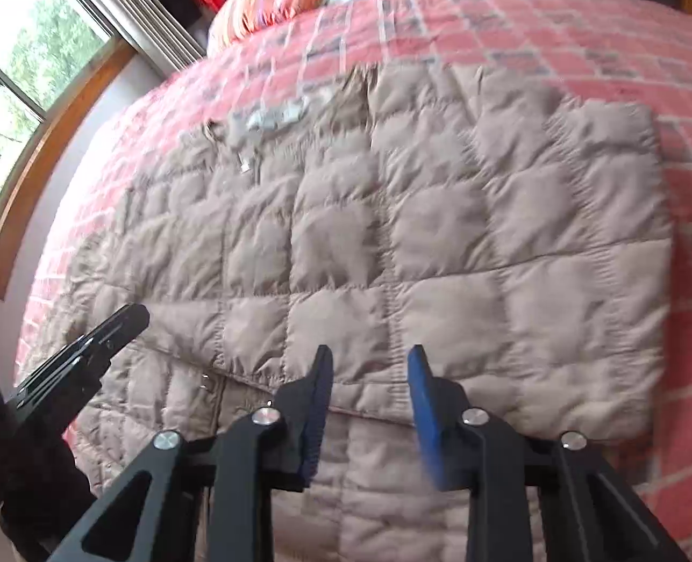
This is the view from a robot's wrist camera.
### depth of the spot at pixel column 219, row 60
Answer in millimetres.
I'd say 438 millimetres.

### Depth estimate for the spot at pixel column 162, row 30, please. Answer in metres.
Close to 1.240 metres.

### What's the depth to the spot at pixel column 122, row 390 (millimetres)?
It's roughly 218 millimetres from the lens.

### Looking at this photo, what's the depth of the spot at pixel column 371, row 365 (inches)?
Around 5.8 inches.

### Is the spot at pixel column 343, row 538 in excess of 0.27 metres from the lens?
No.

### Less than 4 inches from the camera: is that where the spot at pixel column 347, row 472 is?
No.

